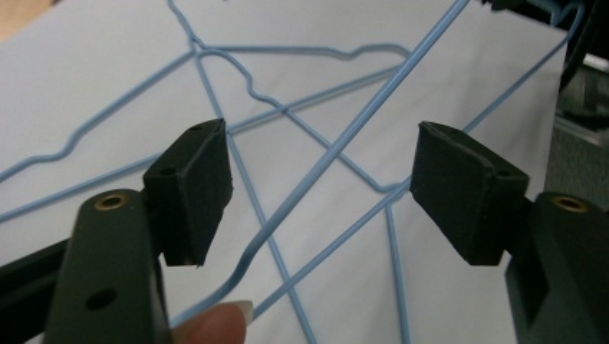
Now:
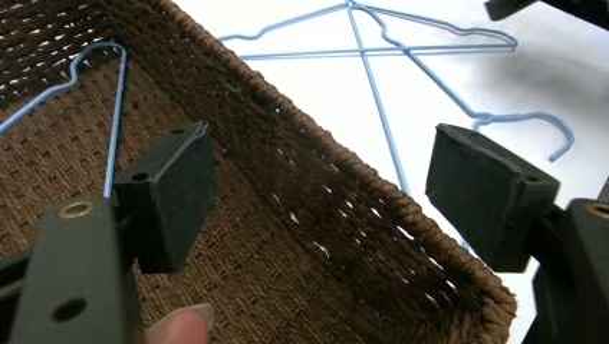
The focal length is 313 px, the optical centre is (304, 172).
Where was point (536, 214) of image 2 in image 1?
on the gripper
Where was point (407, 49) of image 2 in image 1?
[286, 108]
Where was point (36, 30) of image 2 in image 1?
out of view
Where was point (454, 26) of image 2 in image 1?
[337, 51]
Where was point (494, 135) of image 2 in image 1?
[411, 212]
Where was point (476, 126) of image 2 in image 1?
[387, 208]
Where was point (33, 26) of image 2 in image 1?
out of view
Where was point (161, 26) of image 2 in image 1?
out of view
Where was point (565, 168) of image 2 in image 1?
hidden
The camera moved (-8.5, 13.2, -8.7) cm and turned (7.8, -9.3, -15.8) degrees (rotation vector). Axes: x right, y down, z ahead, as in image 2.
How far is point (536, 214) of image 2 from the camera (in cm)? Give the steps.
Match in image 1: it moves with the camera, so can't triangulate
Depth by eye ≈ 7.7 cm
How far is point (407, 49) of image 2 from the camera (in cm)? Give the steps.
Match in image 1: (286, 108)
Lens distortion: small
Corrected for the turn = (286, 108) rotated by (-7.8, 9.3, 15.8) degrees = (348, 155)
Parallax in y = 155 - 49 = 106 px
Pixels from centre = 155 - 172 = -17 px
Depth = (focal length × move down - pixels from centre × move ahead) / parallax = (313 × 13.2 - (-17) × (-8.7)) / 106 = (4131.6 - 147.9) / 106 = 3983.7 / 106 = 37.6 cm
